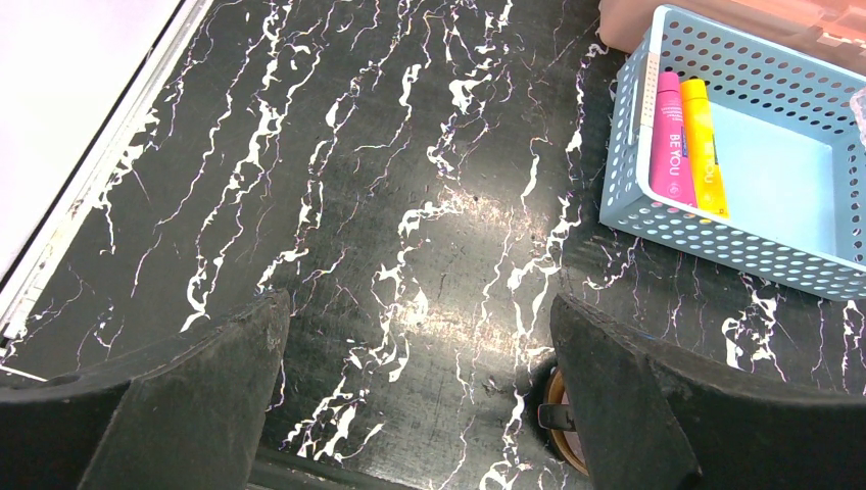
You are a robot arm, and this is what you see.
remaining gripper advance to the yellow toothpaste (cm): 33.3
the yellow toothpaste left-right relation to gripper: right
